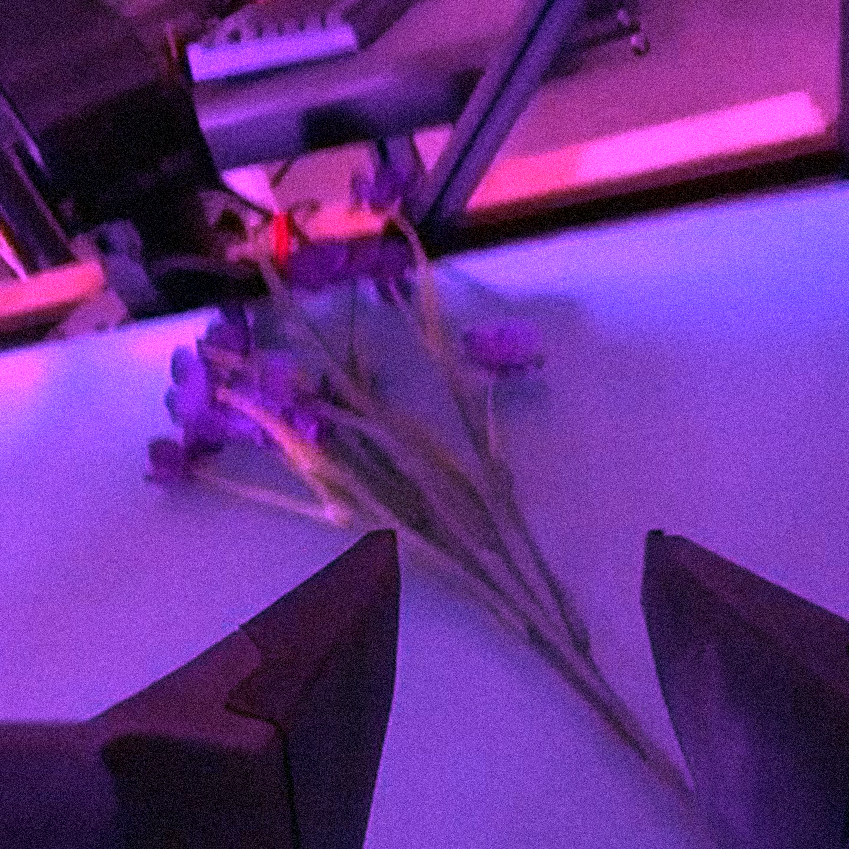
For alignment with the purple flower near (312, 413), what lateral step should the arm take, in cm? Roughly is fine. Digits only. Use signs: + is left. 6
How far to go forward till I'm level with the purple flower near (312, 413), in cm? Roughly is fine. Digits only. 18
